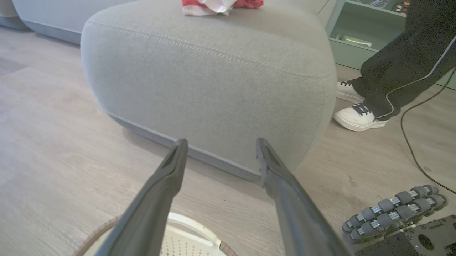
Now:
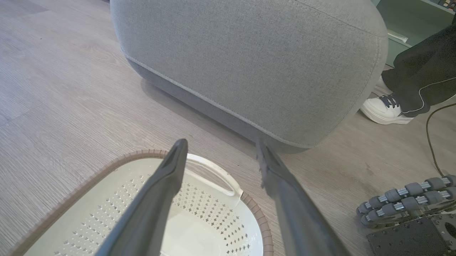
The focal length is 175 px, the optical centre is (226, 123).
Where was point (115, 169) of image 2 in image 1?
[98, 238]
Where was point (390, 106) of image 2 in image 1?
[363, 114]
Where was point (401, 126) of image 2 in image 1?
[378, 129]
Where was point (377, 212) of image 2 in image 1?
[357, 230]
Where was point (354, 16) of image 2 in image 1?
[296, 65]
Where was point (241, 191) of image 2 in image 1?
[218, 241]
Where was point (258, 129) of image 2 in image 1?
[236, 166]
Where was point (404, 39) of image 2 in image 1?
[369, 43]
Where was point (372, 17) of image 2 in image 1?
[313, 61]
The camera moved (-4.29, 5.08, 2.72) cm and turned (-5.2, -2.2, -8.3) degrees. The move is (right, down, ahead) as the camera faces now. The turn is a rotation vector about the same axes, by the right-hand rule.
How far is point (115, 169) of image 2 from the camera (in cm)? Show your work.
Match in image 1: (98, 238)
Lens distortion: too large to triangulate
Depth ≈ 22.1 cm
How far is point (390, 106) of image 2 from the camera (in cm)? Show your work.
Match in image 1: (363, 114)
Lens distortion: too large to triangulate
Depth ≈ 67.5 cm
